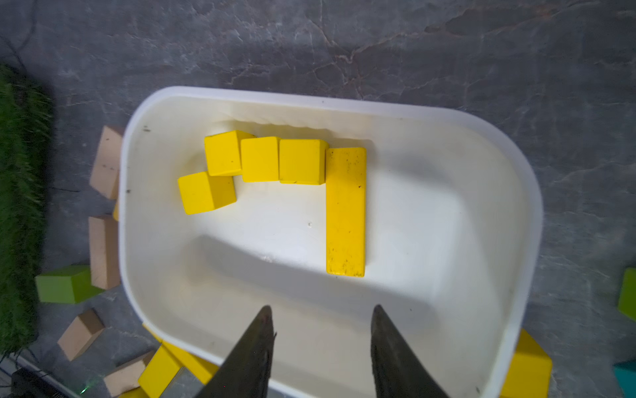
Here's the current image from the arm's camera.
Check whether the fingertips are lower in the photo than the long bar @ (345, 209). Yes.
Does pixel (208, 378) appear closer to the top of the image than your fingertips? No.
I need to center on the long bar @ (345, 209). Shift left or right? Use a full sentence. To grasp the long bar @ (345, 209), the jaws have to slide right.
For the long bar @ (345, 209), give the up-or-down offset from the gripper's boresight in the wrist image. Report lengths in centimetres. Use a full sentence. The gripper's vertical error to the long bar @ (345, 209), expressed in its own frame, is 0.3 cm up.
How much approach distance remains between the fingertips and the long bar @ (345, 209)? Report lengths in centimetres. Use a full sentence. Moving straight along its axis, the tool tip reaches the level of the long bar @ (345, 209) after 8.2 cm.
